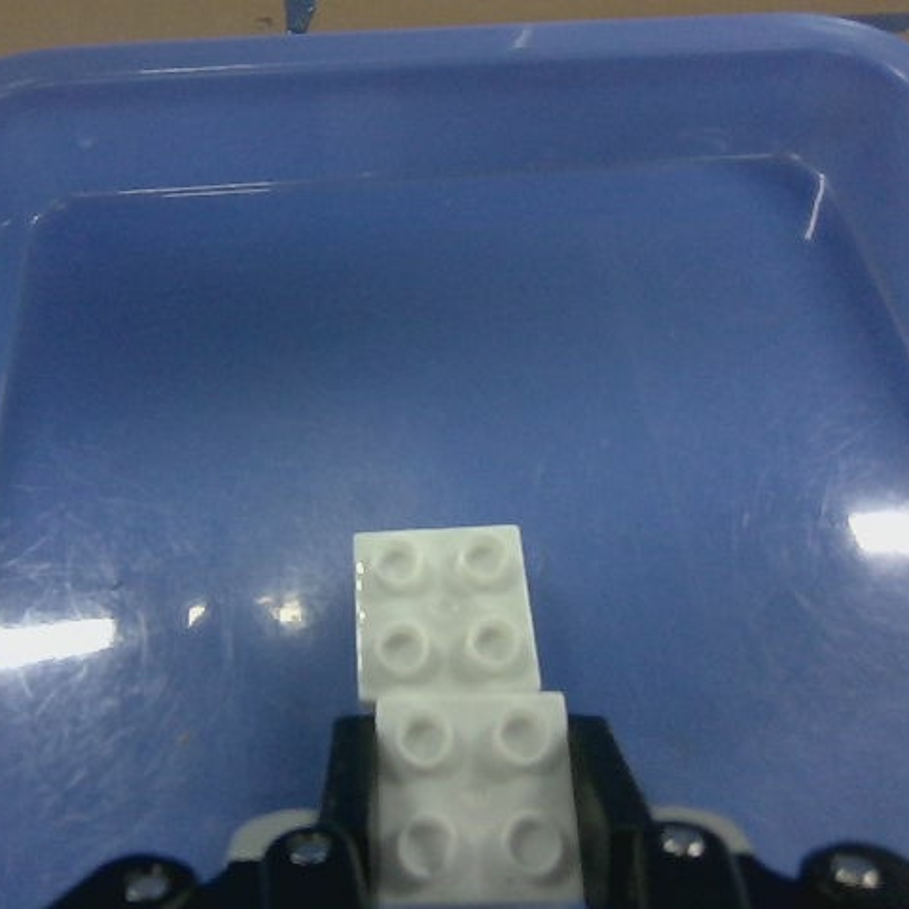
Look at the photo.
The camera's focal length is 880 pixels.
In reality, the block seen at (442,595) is 3.1 cm wide.
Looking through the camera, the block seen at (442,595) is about 15.9 cm away.
